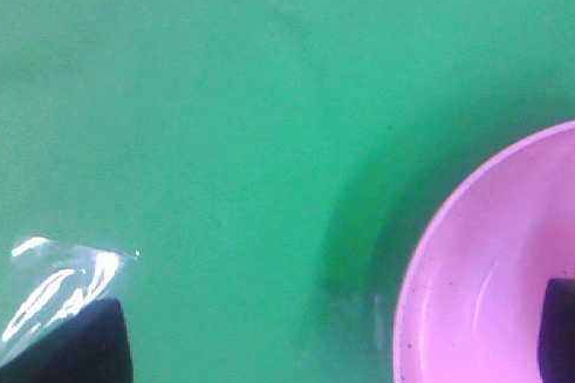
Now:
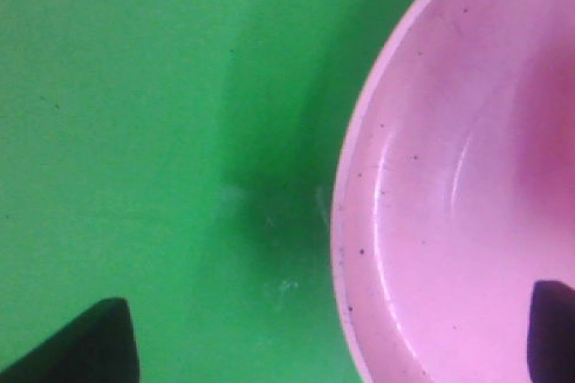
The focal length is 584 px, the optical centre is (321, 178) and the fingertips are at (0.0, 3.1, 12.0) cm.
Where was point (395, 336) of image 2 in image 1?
out of view
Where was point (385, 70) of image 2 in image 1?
[439, 224]
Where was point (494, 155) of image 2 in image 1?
[506, 287]
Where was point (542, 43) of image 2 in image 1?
[540, 217]
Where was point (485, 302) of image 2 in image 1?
out of view
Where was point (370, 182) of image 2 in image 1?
[420, 297]
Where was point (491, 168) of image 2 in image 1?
[503, 295]
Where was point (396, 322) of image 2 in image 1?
out of view
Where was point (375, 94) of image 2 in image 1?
[431, 237]
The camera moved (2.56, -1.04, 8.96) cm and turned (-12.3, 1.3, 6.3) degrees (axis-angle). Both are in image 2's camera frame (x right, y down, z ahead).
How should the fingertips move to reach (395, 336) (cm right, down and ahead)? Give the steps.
Match in image 1: out of view, so can't triangulate
Depth by eye ≈ 19.1 cm
Right of the camera = (x - centre x) * depth / focal length = (395 - 321) * 19.1 / 584 = 2.4 cm
Down from the camera = (y - centre y) * depth / focal length = (336 - 178) * 19.1 / 584 = 5.2 cm
Offset = (right, down, depth) - fingertips = (2.4, 5.2, 19.1) - (0.0, 3.1, 12.0) = (2.4, 2.1, 7.1) cm
Would closing now pinch that exact spot? no
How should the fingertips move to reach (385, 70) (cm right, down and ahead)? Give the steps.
Match in image 1: (439, 224)
Lens distortion: small
With the camera's turn undone = (439, 224) rotated by (12.3, -1.3, -6.3) degrees = (424, 86)
Disparity in x = 424 - 385 = 39 px
Pixels from centre = 424 - 321 = 103 px
Depth = (focal length * move right - pixels from centre * move ahead) / disparity = (584 * 2.56 - 103 * 8.96) / 39 = (1495.04 - 922.88) / 39 = 572.16 / 39 = 14.7 cm
Right of the camera = (x - centre x) * depth / focal length = (385 - 321) * 14.7 / 584 = 1.6 cm
Down from the camera = (y - centre y) * depth / focal length = (70 - 178) * 14.7 / 584 = -2.7 cm
Offset = (right, down, depth) - fingertips = (1.6, -2.7, 14.7) - (0.0, 3.1, 12.0) = (1.6, -5.8, 2.7) cm
Would closing now pinch that exact spot? no
